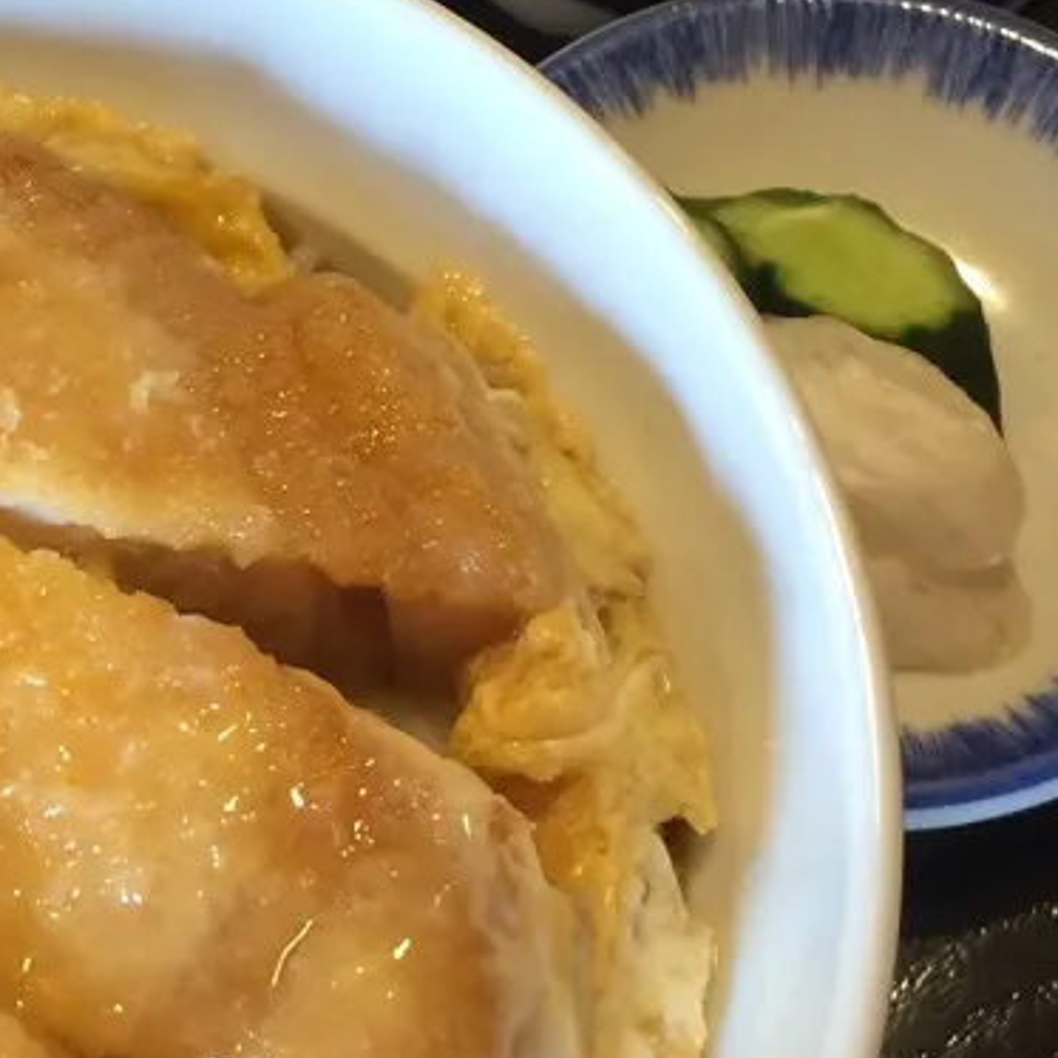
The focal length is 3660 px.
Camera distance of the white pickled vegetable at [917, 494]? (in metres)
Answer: ~0.350 m
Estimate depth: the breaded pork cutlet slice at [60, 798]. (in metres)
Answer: ~0.279 m
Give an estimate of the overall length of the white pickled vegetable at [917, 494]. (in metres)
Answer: ~0.037 m
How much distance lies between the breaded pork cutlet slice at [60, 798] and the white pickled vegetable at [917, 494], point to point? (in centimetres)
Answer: ~10.6 cm
